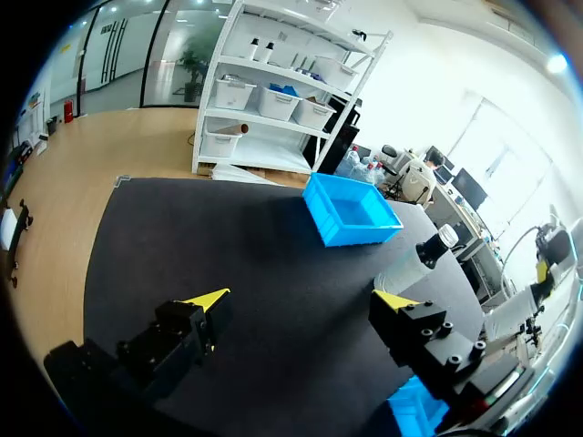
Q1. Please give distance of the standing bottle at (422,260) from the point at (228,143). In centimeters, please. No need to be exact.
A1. approx. 148 cm

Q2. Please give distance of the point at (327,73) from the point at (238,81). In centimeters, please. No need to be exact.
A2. approx. 67 cm

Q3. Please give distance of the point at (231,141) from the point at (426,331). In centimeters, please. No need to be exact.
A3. approx. 156 cm

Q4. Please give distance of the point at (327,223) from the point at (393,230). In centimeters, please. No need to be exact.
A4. approx. 20 cm

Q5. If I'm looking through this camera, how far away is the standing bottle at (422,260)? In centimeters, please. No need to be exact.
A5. approx. 29 cm

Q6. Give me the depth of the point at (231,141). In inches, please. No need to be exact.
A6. approx. 53 in

